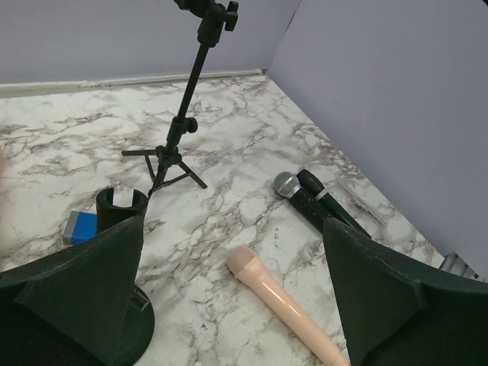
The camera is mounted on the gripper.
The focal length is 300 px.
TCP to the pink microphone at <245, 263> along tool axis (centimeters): 12
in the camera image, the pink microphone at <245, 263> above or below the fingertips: below
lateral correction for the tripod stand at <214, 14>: left
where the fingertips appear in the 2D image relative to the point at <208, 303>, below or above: above
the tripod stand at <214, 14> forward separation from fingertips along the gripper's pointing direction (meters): 0.23
